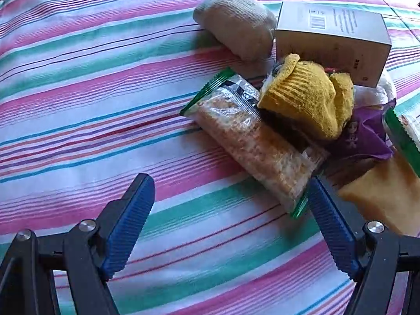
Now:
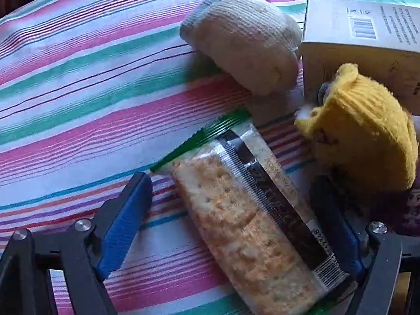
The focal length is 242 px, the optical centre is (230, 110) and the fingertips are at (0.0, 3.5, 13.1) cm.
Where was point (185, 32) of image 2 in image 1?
[197, 15]
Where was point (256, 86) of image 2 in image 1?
[245, 54]
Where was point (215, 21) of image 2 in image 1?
[219, 8]
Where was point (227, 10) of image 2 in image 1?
[228, 2]
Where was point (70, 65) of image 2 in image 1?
[102, 31]
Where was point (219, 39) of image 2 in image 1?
[221, 21]
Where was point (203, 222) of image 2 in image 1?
[227, 134]
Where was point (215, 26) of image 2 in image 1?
[219, 12]
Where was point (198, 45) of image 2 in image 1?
[205, 25]
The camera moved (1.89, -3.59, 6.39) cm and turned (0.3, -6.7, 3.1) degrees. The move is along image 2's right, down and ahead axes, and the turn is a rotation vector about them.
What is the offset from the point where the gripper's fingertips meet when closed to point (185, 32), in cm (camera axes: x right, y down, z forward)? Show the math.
In image 1: (197, 15)
Lens distortion: small
With the camera's turn undone = (197, 15) rotated by (-0.3, 6.7, -3.1) degrees = (221, 19)
Parallax in x = 221 - 185 = 36 px
Pixels from centre = 221 - 230 = -9 px
Depth = (focal length × move right - pixels from centre × move ahead) / parallax = (242 × 1.89 - (-9) × 6.39) / 36 = (457.38 - (-57.51)) / 36 = 514.89 / 36 = 14.3 cm
Right of the camera ≈ -2.8 cm
Down from the camera ≈ -4.9 cm
From the fingertips = (right, down, depth) - fingertips = (-2.8, -4.9, 14.3) - (0.0, 3.5, 13.1) = (-2.8, -8.4, 1.2) cm
Would the fingertips close on that exact spot? no
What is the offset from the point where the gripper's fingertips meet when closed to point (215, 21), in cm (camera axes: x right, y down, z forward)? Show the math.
In image 1: (219, 8)
Lens distortion: small
With the camera's turn undone = (219, 8) rotated by (-0.3, 6.7, -3.1) degrees = (242, 9)
Parallax in x = 242 - 215 = 27 px
Pixels from centre = 242 - 230 = 12 px
Depth = (focal length × move right - pixels from centre × move ahead) / parallax = (242 × 1.89 - 12 × 6.39) / 27 = (457.38 - 76.68) / 27 = 380.7 / 27 = 14.1 cm
Right of the camera ≈ -0.9 cm
Down from the camera ≈ -5.5 cm
From the fingertips = (right, down, depth) - fingertips = (-0.9, -5.5, 14.1) - (0.0, 3.5, 13.1) = (-0.9, -9.0, 1.0) cm
Would the fingertips close on that exact spot? no
